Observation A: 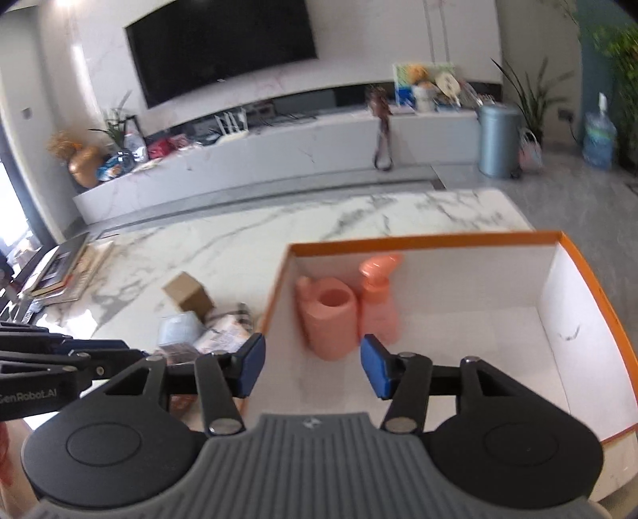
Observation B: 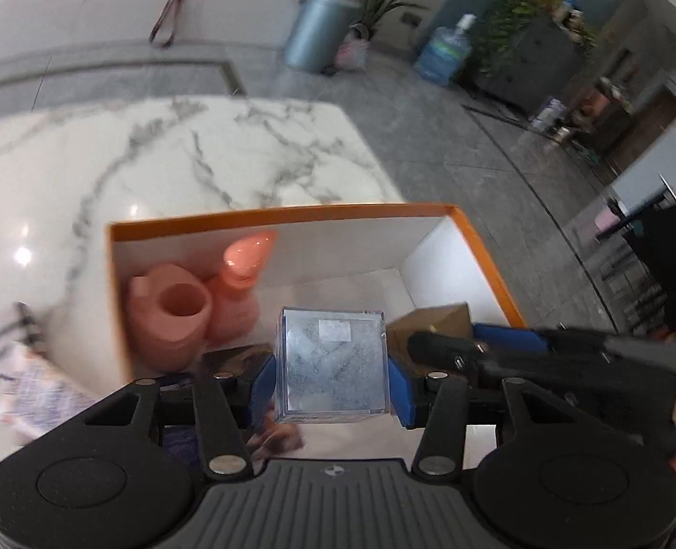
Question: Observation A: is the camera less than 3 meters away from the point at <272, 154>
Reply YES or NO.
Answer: YES.

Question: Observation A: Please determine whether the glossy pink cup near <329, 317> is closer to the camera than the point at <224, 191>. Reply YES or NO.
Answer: YES.

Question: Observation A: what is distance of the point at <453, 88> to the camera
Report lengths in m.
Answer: 1.398 meters.

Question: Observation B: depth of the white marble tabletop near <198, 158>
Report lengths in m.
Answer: 0.368 meters.

